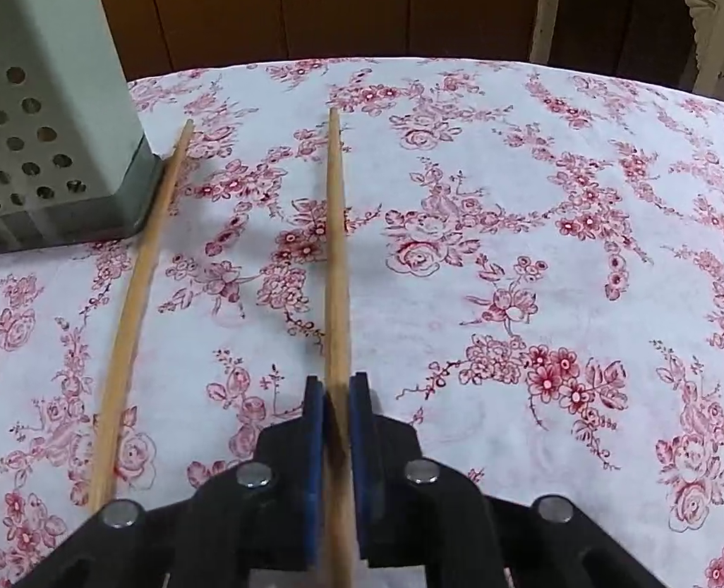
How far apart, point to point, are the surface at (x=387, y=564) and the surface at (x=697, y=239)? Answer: about 21.7 centimeters
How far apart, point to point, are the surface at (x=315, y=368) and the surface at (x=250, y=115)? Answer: about 16.2 centimeters
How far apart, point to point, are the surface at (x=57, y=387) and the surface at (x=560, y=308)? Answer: about 19.2 centimeters
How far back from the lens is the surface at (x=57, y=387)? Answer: about 13.0 centimeters
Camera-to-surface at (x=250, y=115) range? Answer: about 22.8 centimeters
